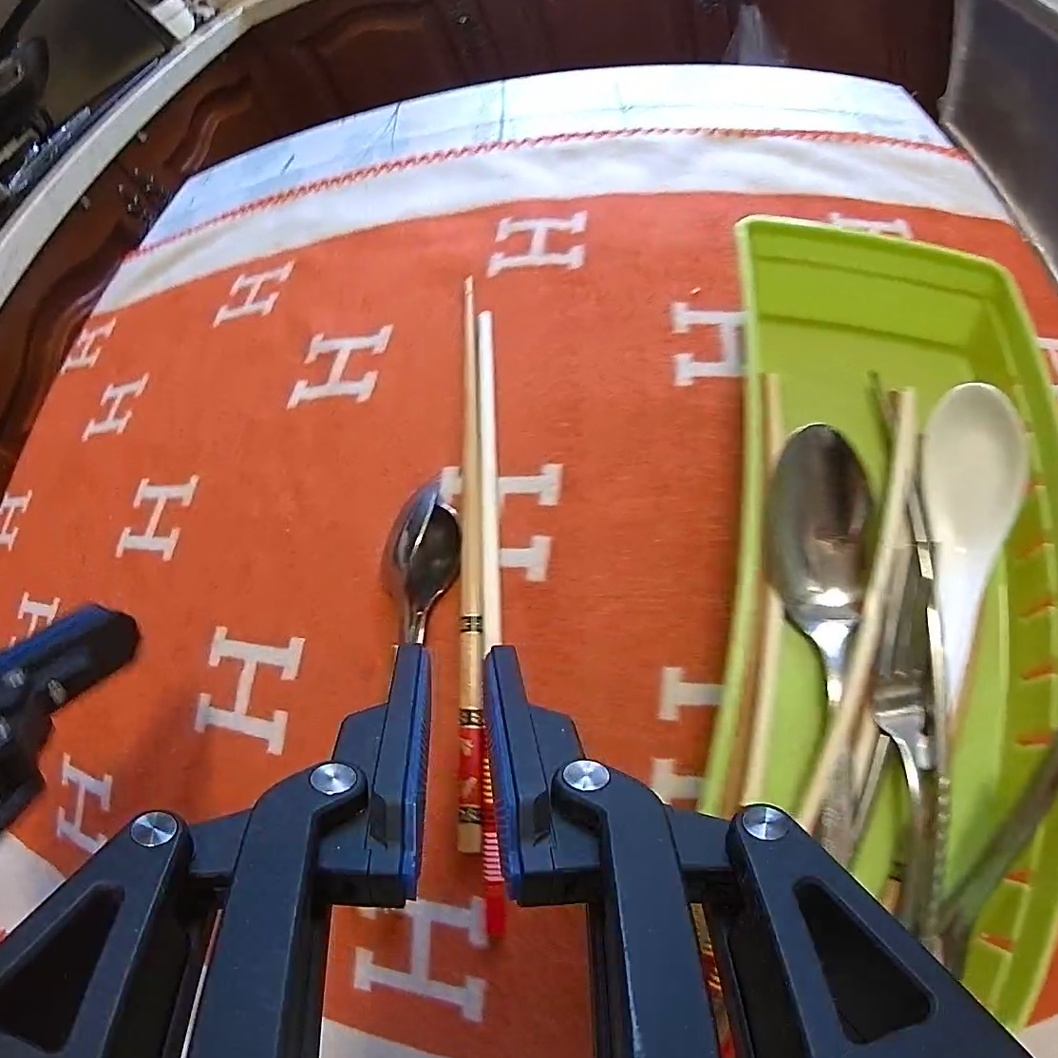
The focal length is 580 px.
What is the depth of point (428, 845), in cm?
16.7
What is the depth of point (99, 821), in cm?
20.6
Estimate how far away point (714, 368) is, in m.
0.204
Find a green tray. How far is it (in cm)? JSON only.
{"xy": [840, 306], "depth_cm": 18.2}
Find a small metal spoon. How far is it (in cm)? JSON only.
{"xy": [424, 545], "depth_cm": 20.0}
